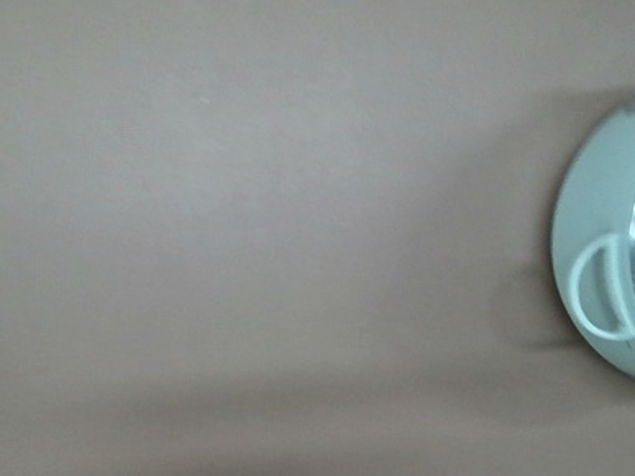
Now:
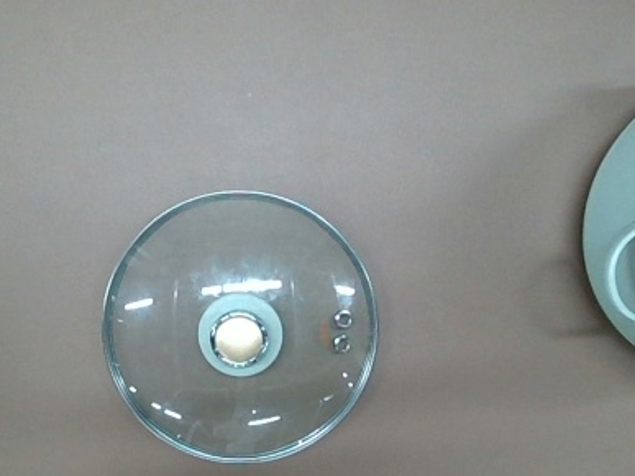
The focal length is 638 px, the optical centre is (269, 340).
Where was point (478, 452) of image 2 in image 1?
[445, 467]
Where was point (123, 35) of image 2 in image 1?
[75, 37]
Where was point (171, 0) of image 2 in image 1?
[124, 2]
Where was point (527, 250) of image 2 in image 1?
[495, 259]
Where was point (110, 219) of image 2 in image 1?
[64, 227]
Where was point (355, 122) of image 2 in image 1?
[315, 127]
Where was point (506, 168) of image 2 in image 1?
[472, 175]
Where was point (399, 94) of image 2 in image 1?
[361, 98]
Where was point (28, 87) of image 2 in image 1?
out of view
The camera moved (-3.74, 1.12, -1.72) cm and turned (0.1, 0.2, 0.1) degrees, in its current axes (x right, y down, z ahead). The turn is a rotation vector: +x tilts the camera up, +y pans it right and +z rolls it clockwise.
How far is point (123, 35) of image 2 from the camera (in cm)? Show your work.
Match in image 1: (75, 37)
Lens distortion: small
With the camera's turn undone = (75, 37) rotated by (-0.1, -0.2, -0.1) degrees = (72, 38)
Disparity in x = 72 − 123 = -51 px
Pixels from centre = 72 − 269 = -197 px
Depth = (focal length × move right − pixels from centre × move ahead) ÷ disparity = (638 × (-3.74) − (-197) × (-1.72)) ÷ (-51) = (-2386.12 − 338.84) ÷ (-51) = -2724.96 ÷ (-51) = 53.4 cm
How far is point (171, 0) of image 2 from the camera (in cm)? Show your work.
Match in image 1: (124, 2)
Lens distortion: small
With the camera's turn undone = (124, 2) rotated by (-0.1, -0.2, -0.1) degrees = (121, 3)
Disparity in x = 121 − 171 = -50 px
Pixels from centre = 121 − 269 = -148 px
Depth = (focal length × move right − pixels from centre × move ahead) ÷ disparity = (638 × (-3.74) − (-148) × (-1.72)) ÷ (-50) = (-2386.12 − 254.56) ÷ (-50) = -2640.68 ÷ (-50) = 52.8 cm
